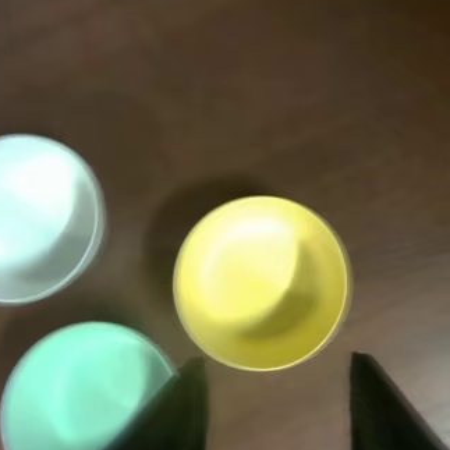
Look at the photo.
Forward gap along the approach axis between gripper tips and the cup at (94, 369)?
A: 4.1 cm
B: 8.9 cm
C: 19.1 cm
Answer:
C: 19.1 cm
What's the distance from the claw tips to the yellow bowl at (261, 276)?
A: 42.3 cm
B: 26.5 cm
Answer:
B: 26.5 cm
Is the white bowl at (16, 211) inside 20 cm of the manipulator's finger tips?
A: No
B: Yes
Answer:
A: No
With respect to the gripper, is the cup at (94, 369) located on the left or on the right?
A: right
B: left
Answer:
B: left
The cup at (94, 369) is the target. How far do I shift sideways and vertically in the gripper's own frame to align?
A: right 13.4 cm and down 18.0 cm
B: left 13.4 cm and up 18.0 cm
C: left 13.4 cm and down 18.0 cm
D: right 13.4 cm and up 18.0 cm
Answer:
C: left 13.4 cm and down 18.0 cm
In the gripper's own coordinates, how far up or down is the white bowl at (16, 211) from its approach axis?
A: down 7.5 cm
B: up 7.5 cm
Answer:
A: down 7.5 cm
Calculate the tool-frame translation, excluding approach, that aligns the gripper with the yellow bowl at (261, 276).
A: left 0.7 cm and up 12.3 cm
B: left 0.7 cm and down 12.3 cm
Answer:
B: left 0.7 cm and down 12.3 cm
